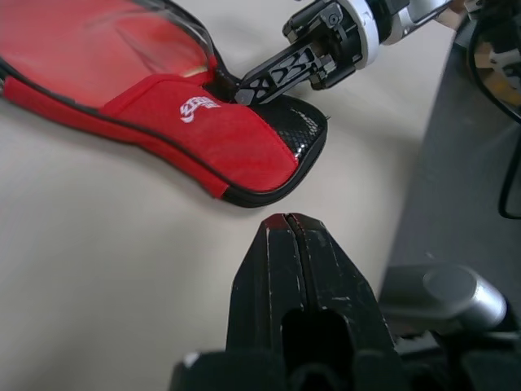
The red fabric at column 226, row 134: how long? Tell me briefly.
close to 12.5 cm
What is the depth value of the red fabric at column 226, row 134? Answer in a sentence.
It's 22.3 cm away.
